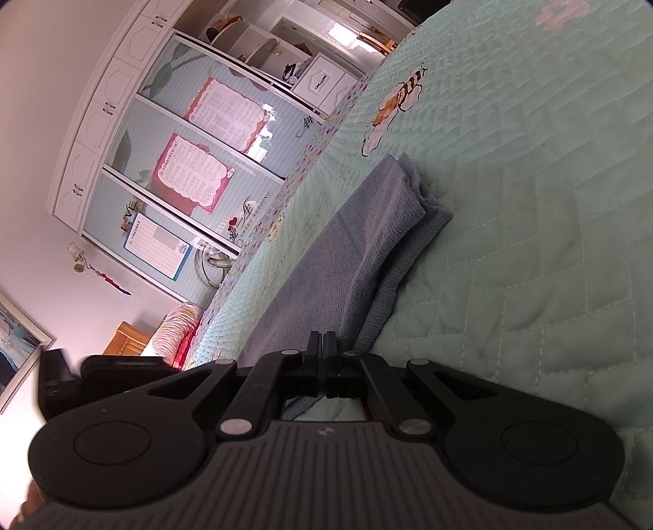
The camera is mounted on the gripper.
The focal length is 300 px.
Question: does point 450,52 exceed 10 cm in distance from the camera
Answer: yes

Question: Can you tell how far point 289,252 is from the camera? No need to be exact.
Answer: 40 cm

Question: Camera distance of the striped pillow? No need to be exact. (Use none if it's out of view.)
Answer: 159 cm

